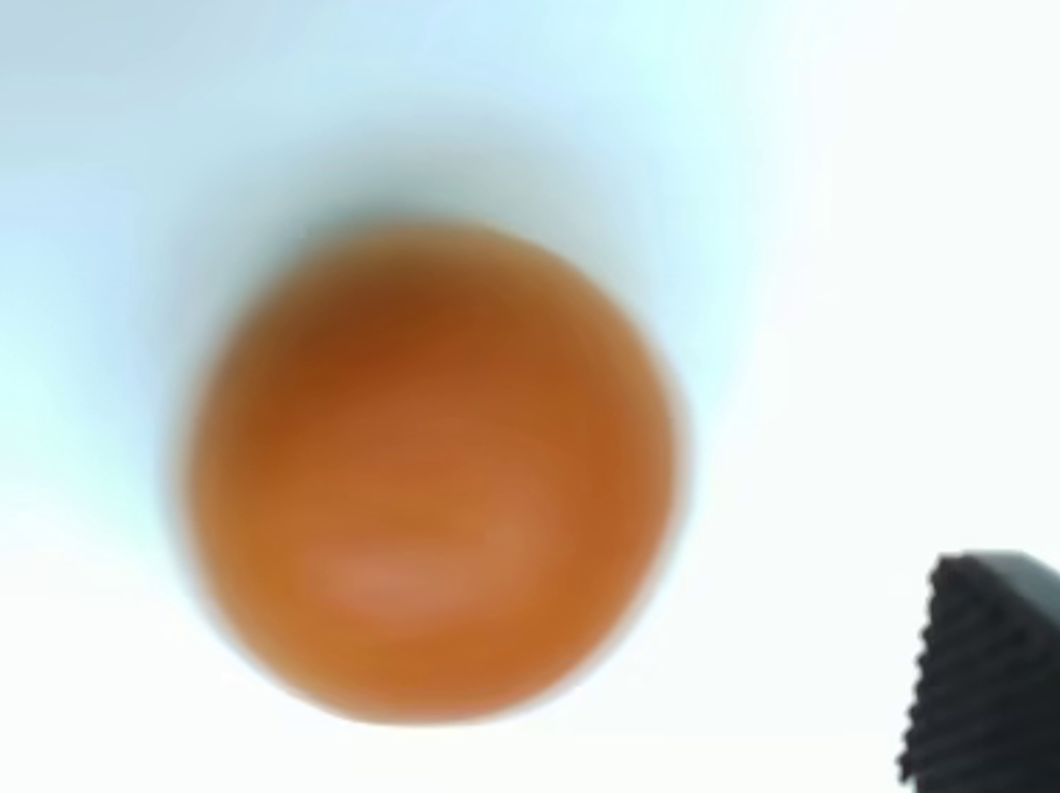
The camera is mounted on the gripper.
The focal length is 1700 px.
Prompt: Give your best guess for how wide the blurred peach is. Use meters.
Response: 0.065m

